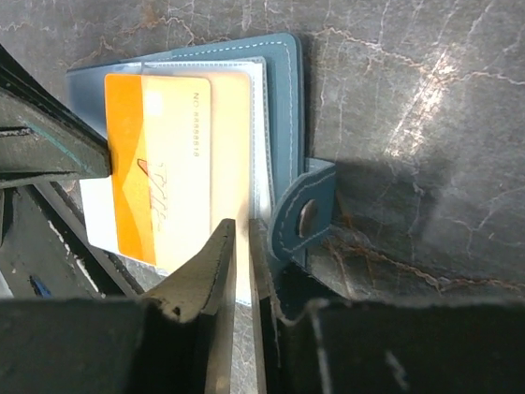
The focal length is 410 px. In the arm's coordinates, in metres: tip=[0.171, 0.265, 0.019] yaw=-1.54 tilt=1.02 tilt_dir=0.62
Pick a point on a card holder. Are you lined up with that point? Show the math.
Card holder: at (304, 176)
Going straight down, the gripper lands at: (261, 222)
Error right in the picture ≈ 0.033 m
Error up in the picture ≈ 0.021 m
Picture right, in the arm's axes = (cos(yaw), sin(yaw)) = (cos(-1.54), sin(-1.54)) = (0.031, -1.000)
Picture up, in the arm's axes = (-sin(yaw), cos(yaw)) = (1.000, 0.031)
Move = error right * picture right + error up * picture up = 0.033 * (0.031, -1.000) + 0.021 * (1.000, 0.031) = (0.022, -0.032) m
Goal = tip + move = (0.171, 0.265) + (0.022, -0.032) = (0.193, 0.233) m
Distance to move = sqrt(0.022^2 + (-0.032)^2) = 0.039 m
Lined up (within 0.02 m)? 0.039 >= 0.02, so no
